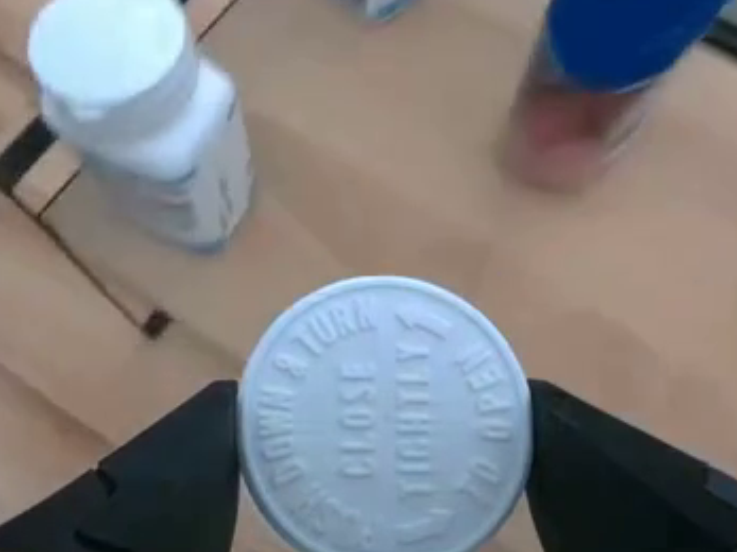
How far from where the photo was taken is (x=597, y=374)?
22.3 cm

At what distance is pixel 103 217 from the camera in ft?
0.782

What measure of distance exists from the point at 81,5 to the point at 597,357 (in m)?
0.182

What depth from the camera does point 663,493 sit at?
2.76 inches

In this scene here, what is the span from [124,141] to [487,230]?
12.5 cm

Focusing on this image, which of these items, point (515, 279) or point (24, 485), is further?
point (24, 485)

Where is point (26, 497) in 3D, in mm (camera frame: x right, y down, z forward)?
(-179, 116, 345)

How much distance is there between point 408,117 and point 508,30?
0.055 m

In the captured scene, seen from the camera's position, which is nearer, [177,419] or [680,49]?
[177,419]

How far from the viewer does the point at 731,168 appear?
0.821ft

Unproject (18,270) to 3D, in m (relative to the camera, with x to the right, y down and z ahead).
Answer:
(-0.205, -0.003, 0.388)

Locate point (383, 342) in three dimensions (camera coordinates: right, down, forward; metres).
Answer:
(0.002, 0.010, 0.102)

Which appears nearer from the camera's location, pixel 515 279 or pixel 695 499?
pixel 695 499

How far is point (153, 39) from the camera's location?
0.167 m

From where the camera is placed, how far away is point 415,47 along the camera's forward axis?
10.52 inches

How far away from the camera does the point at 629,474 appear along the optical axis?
7.5 cm

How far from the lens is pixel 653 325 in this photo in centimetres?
22.9

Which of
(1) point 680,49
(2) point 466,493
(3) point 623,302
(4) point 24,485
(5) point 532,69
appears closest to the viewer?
(2) point 466,493

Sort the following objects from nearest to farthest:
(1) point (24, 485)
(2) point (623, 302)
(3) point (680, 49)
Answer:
(3) point (680, 49) → (2) point (623, 302) → (1) point (24, 485)

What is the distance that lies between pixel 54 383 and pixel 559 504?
340 mm

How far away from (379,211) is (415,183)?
17mm

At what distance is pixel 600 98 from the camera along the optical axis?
0.190 metres
